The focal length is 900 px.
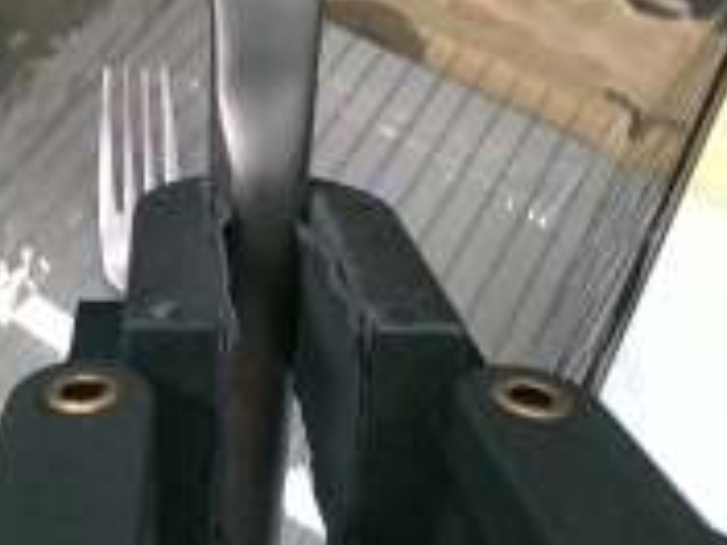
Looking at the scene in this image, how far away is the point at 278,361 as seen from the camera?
9.6 cm

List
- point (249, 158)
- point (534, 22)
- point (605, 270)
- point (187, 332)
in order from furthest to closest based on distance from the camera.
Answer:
point (534, 22) > point (605, 270) > point (249, 158) > point (187, 332)

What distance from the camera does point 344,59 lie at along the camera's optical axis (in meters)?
0.282

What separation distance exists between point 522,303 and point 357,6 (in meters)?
0.112

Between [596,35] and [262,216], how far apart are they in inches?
8.05

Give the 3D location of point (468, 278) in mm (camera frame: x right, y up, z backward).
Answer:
(27, -1, -253)

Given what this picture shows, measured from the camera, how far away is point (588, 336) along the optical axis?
18.2cm

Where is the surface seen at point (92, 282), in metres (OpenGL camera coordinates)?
(-0.071, -0.003, -0.229)

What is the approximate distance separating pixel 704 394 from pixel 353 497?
7.32 inches

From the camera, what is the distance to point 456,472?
0.237ft

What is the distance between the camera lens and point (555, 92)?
289 millimetres

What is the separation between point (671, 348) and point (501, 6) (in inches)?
4.27

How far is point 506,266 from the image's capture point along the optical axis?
0.257 meters

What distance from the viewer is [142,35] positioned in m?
0.268

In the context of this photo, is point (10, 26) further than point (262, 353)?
Yes

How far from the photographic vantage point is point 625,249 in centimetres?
19.2

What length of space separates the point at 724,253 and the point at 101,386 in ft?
0.748

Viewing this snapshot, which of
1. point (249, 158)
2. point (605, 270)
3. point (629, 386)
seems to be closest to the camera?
point (249, 158)

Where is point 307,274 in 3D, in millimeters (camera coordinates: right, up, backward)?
(-6, 0, -92)

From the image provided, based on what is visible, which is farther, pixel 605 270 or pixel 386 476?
pixel 605 270

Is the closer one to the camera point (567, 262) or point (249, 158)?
point (249, 158)

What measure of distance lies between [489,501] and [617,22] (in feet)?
0.745

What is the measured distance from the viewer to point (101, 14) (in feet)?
0.855
